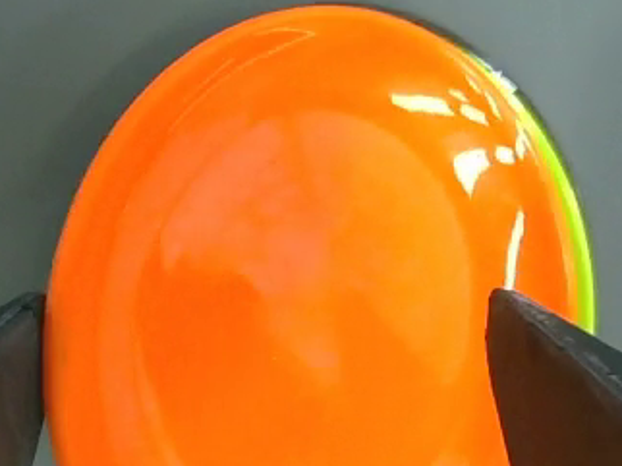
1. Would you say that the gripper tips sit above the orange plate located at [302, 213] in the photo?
No.
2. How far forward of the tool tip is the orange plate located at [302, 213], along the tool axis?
That'd be 1.3 inches.
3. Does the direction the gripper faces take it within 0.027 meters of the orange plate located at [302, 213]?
Yes
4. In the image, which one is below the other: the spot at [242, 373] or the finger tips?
In the image, the spot at [242, 373] is below the finger tips.
